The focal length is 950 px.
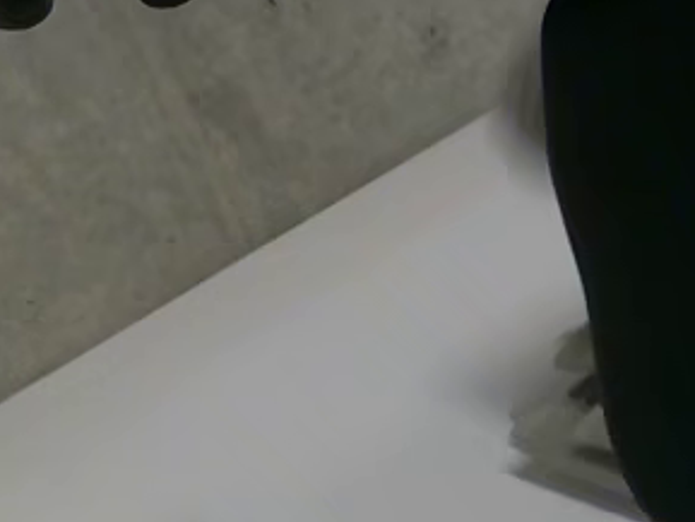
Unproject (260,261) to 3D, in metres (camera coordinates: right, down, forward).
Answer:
(-0.062, 0.000, 0.670)

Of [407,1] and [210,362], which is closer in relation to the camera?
[210,362]

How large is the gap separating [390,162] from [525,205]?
0.209 metres

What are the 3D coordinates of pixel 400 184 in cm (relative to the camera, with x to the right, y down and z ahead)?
(3.6, -5.4, 70.8)

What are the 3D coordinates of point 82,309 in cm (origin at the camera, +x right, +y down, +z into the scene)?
(-18.5, 3.3, 64.6)

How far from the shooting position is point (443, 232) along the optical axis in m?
0.574

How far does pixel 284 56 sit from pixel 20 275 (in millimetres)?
249

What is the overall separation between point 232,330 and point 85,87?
0.208 meters

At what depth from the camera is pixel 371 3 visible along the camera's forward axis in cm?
73.9

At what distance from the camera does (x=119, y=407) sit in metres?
0.519

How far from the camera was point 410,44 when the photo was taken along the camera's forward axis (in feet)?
2.486

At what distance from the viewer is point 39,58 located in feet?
2.042

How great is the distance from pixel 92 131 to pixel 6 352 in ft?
0.536

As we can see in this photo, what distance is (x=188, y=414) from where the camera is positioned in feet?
1.534

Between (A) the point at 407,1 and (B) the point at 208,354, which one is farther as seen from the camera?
(A) the point at 407,1

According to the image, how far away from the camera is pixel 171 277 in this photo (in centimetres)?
67.6

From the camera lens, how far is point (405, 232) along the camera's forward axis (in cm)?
60.1

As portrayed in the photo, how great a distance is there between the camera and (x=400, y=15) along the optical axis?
0.752 metres

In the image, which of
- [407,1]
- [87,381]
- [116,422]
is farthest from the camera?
[407,1]

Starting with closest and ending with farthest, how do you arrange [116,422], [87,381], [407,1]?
[116,422], [87,381], [407,1]

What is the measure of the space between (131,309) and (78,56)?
6.94 inches

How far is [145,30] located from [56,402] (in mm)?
265

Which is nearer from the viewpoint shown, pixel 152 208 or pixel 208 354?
pixel 208 354
